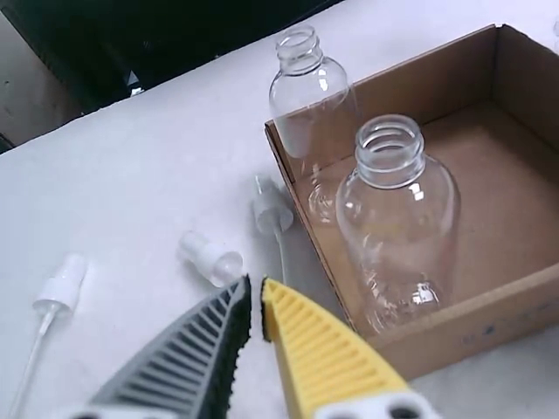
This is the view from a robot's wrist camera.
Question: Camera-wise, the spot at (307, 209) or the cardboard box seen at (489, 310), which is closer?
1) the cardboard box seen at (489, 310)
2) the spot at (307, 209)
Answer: 1

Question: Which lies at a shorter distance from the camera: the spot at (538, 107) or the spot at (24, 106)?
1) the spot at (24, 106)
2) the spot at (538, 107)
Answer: 2

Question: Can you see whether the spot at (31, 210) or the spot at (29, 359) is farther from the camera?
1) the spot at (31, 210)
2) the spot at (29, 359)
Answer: 1

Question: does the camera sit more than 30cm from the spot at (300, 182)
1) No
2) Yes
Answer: 1

